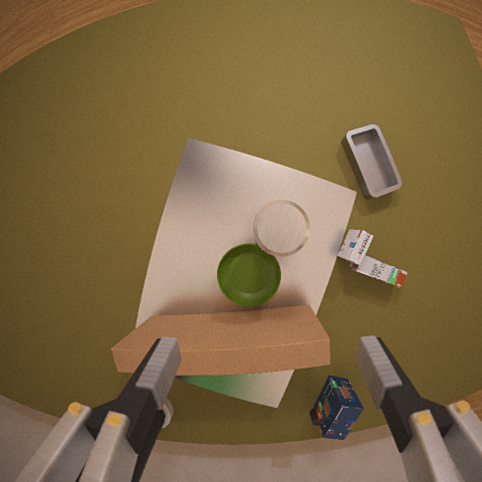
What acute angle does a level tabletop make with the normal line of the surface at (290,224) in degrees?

90

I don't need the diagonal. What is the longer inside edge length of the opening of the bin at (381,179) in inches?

3.5

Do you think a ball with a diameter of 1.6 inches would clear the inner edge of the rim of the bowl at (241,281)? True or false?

True

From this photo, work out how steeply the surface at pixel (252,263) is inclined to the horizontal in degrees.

0

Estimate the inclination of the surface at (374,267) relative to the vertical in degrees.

90

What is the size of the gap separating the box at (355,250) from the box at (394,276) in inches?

0.2

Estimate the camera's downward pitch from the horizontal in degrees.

84

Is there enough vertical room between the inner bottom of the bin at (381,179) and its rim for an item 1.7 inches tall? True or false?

False

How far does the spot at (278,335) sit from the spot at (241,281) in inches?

4.6

